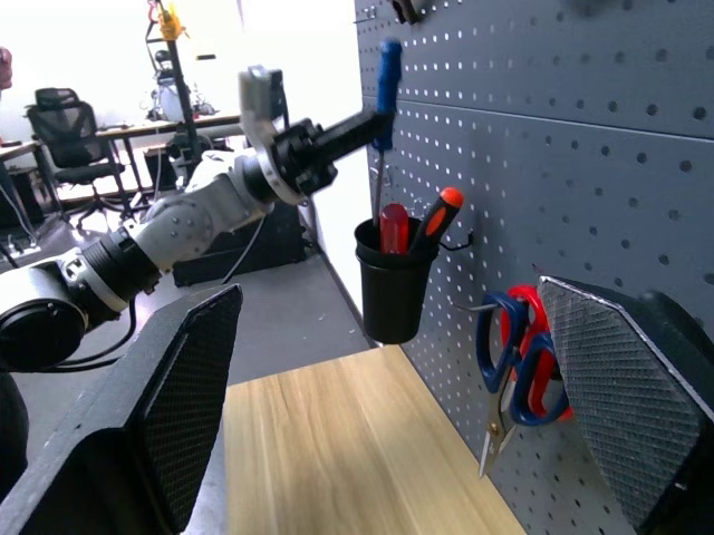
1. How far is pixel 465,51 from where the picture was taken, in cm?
36.7cm.
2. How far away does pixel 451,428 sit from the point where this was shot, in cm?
55.6cm.
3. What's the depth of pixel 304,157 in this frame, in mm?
374mm.
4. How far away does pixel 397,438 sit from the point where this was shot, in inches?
21.8in.
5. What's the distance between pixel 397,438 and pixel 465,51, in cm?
44.1cm.
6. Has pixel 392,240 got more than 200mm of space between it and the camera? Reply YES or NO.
YES.
